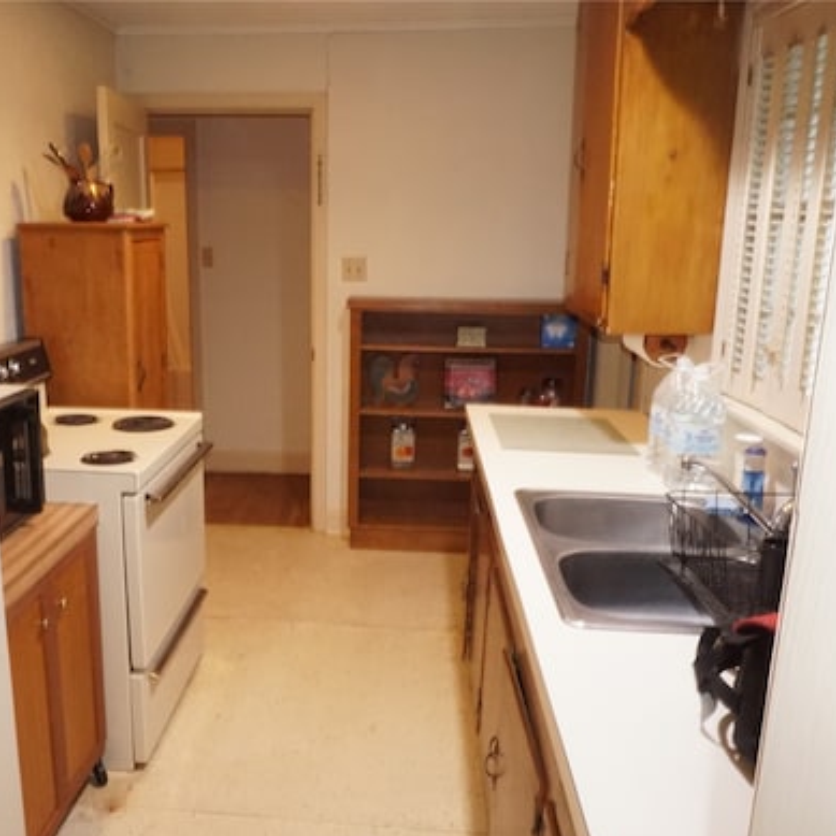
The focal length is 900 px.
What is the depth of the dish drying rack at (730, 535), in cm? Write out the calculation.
Edges: (721, 472), (721, 627)
True span ≈ 29.3 cm
Span in the image = 627 − 472 = 155 px
Distance from the camera = focal length × true span / span in the image = 900 × 29.3 / 155 = 170.1 cm
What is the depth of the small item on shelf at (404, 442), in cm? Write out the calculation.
Edges: (404, 420), (403, 468)
True span ≈ 22.6 cm
Span in the image = √((404 − 403)² + (468 − 420)²) = 48 px
Distance from the camera = focal length × true span / span in the image = 900 × 22.6 / 48 = 423.8 cm
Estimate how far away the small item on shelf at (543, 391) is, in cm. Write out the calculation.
Edges: (520, 392), (561, 391)
True span ≈ 19.2 cm
Span in the image = √((561 − 520)² + (392 − 391)²) = 41 px
Distance from the camera = focal length × true span / span in the image = 900 × 19.2 / 41 = 421.5 cm
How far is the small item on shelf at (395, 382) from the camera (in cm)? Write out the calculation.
Edges: (365, 379), (418, 379)
True span ≈ 24.9 cm
Span in the image = 418 − 365 = 53 px
Distance from the camera = focal length × true span / span in the image = 900 × 24.9 / 53 = 422.8 cm
